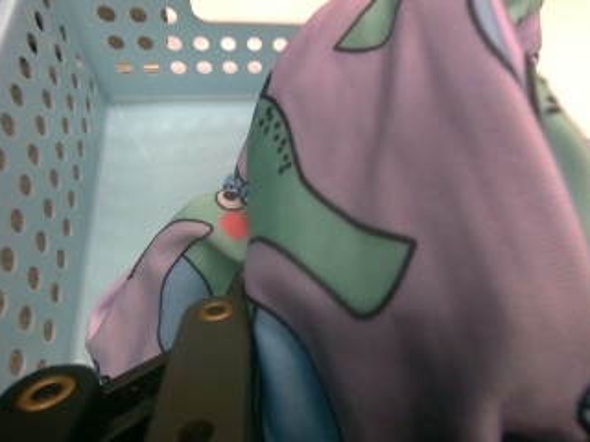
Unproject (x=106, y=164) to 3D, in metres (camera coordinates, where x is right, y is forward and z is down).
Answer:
(-0.103, 0.229, -0.031)

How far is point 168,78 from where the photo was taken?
9.64 inches

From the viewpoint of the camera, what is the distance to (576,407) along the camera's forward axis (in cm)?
5.0

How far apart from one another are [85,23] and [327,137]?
19.6 cm

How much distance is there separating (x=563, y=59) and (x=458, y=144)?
36.2 cm

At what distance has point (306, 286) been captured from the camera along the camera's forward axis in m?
0.07

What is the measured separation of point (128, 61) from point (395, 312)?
22.8 centimetres

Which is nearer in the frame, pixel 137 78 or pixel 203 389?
pixel 203 389

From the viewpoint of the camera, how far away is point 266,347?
0.08 m

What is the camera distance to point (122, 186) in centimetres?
22.4

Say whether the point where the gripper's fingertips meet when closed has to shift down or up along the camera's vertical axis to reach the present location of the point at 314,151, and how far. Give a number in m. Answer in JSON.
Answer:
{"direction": "up", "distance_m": 0.021}

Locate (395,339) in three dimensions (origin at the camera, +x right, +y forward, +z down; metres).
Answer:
(0.016, 0.063, 0.019)

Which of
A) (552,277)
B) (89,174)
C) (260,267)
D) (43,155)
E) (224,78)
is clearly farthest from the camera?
(224,78)

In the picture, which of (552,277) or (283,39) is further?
(283,39)

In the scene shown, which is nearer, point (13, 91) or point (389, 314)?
point (389, 314)

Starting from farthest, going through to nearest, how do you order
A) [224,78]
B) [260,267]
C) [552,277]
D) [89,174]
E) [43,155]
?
1. [224,78]
2. [89,174]
3. [43,155]
4. [260,267]
5. [552,277]

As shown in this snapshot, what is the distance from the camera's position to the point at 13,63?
0.16m

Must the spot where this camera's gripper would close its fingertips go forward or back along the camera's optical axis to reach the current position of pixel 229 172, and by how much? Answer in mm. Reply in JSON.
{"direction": "forward", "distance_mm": 122}

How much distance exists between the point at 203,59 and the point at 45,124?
0.10 m

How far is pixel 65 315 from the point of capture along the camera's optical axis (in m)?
0.18

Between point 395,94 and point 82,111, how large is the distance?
197 millimetres

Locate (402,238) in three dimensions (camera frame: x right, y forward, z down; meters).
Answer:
(0.017, 0.063, 0.003)

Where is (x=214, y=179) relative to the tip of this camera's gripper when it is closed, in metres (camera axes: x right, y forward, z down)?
(-0.064, 0.119, -0.031)

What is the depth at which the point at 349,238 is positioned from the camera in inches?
2.71

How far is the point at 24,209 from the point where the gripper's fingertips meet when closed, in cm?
12.9

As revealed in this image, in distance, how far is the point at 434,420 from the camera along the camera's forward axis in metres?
0.06
